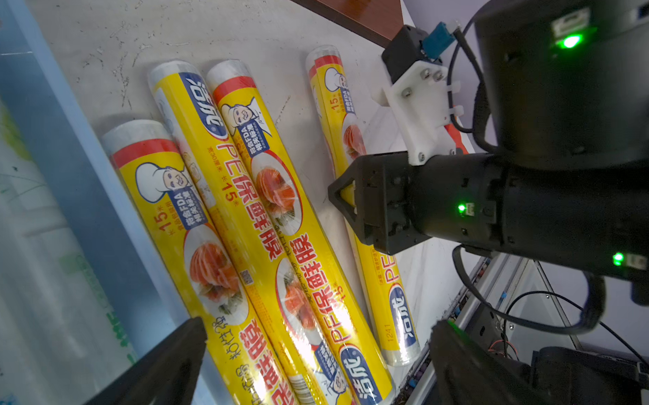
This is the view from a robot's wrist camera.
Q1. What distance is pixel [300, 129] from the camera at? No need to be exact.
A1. 10 inches

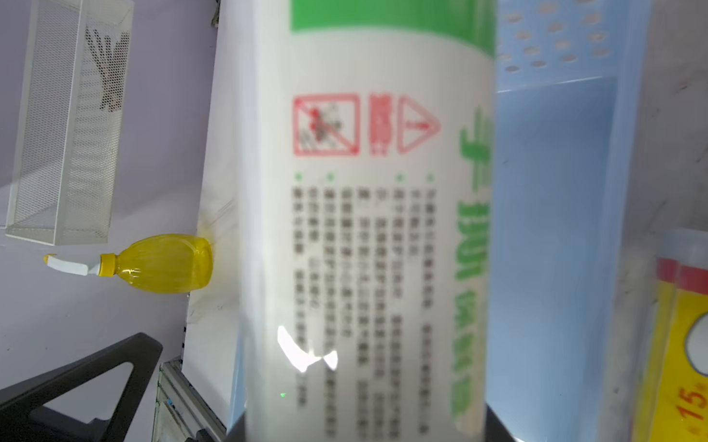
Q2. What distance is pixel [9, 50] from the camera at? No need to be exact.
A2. 19 inches

